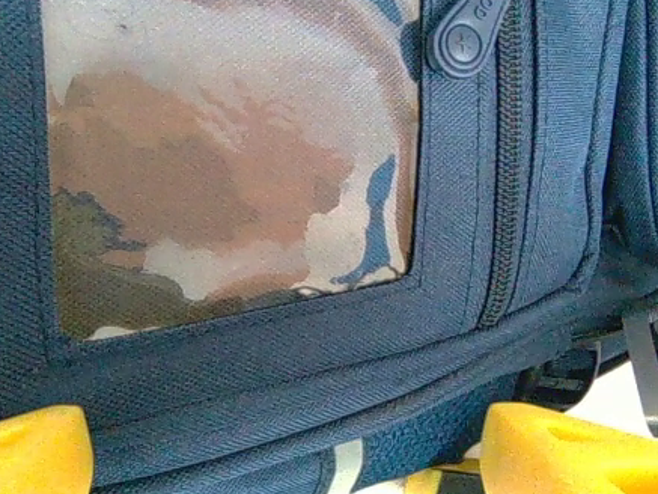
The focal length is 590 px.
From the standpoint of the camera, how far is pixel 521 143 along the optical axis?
0.488ft

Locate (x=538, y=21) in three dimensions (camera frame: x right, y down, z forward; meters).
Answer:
(0.050, -0.054, 0.144)

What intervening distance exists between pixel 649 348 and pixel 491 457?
0.388 feet

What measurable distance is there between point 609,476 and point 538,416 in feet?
0.048

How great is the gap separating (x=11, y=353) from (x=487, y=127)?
0.377 ft

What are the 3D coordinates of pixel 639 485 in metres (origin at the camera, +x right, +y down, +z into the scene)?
(0.038, 0.029, 0.077)

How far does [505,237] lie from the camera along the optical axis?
0.508 ft

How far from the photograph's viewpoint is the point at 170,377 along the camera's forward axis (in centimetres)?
11.5

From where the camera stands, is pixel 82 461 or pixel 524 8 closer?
pixel 82 461

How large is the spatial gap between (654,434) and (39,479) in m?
0.176

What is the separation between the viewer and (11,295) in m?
0.092

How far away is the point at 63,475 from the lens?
0.273 feet

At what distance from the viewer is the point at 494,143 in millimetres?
149

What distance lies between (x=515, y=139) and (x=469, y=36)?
3.0cm

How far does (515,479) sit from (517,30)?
103 mm

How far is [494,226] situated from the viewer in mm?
154

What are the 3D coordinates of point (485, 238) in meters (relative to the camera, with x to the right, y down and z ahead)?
(0.039, -0.002, 0.153)

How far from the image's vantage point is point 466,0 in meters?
0.131

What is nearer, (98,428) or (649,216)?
(98,428)

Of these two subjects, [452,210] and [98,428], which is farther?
[452,210]

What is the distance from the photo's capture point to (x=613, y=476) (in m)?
0.075
